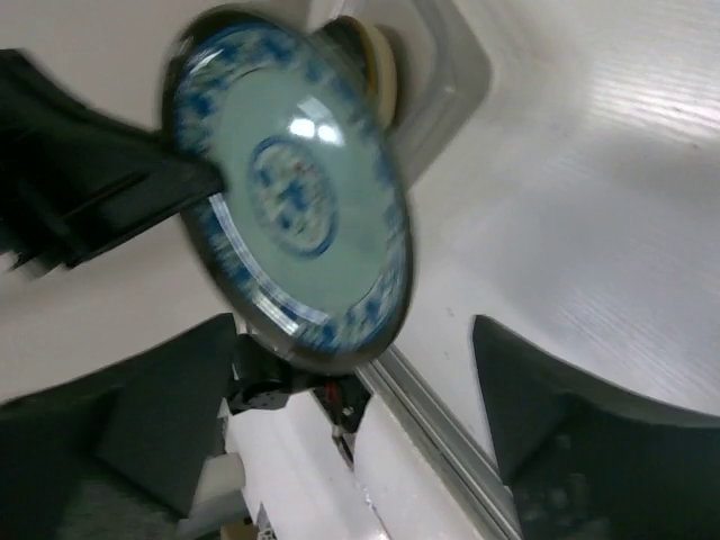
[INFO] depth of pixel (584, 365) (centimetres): 30.1
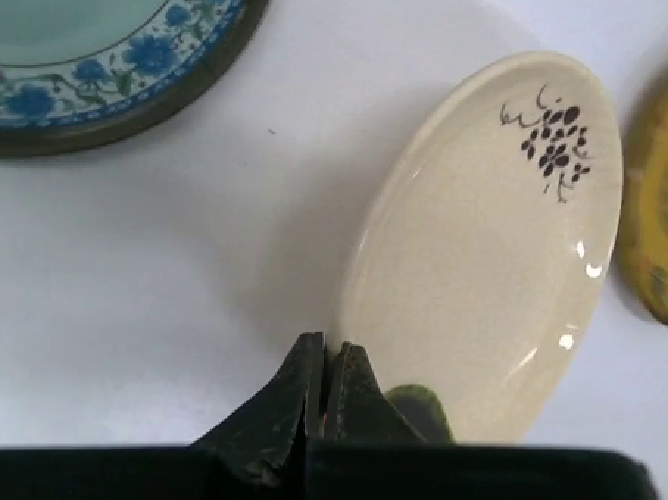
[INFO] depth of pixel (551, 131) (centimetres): 19.4
